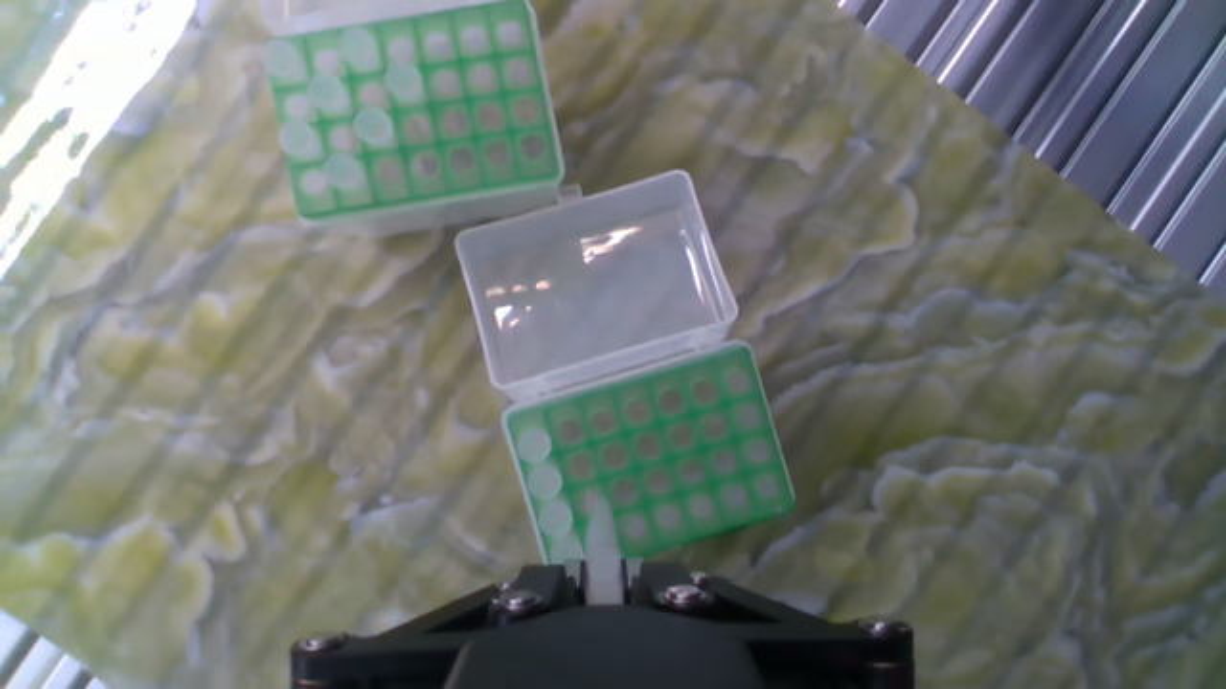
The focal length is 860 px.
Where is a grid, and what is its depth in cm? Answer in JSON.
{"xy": [414, 115], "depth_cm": 39.4}
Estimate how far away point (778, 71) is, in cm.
54.2
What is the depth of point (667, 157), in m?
0.539
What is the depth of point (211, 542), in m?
0.530
